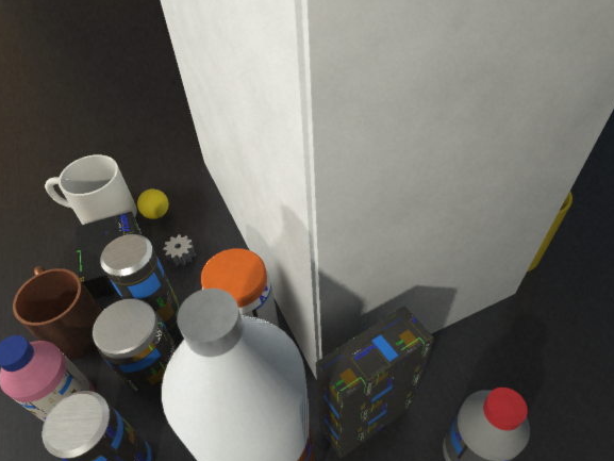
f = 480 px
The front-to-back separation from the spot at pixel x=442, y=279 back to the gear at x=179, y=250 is 0.16 meters.
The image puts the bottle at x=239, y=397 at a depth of 0.25 meters.
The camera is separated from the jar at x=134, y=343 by 0.47 meters.
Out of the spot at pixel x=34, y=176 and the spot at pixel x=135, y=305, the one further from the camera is the spot at pixel x=34, y=176.
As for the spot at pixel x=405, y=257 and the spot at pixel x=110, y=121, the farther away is the spot at pixel x=110, y=121.
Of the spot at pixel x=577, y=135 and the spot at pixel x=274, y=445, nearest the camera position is the spot at pixel x=274, y=445.
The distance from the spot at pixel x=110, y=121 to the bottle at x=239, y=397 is 0.73 meters.
